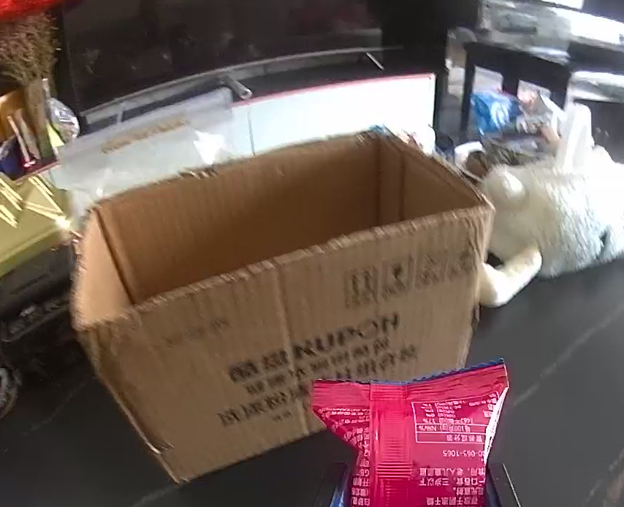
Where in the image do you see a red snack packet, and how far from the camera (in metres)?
(417, 480), 0.095 metres

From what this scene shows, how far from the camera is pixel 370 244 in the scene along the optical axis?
0.223 meters

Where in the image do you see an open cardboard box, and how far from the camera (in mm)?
[282, 312], 227 mm

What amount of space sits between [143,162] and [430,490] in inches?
18.42

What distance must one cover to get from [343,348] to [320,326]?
0.026 m

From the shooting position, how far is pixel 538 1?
129.8cm

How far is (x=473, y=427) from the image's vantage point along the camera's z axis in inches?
4.06

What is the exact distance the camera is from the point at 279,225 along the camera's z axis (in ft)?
1.212

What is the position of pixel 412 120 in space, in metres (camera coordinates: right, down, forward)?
(0.341, -0.498, 1.579)

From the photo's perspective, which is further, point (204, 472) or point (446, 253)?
point (204, 472)

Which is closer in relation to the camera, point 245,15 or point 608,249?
point 608,249

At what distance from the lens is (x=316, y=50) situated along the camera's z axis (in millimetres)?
1637

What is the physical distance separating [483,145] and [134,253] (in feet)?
1.608

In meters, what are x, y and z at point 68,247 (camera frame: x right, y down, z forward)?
(-0.255, -0.021, 0.422)

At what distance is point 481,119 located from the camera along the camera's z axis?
58.8 centimetres

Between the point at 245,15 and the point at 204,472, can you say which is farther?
the point at 245,15

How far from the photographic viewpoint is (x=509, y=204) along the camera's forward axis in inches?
16.16

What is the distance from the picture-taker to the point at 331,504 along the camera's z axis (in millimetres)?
89

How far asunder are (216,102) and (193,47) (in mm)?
1204
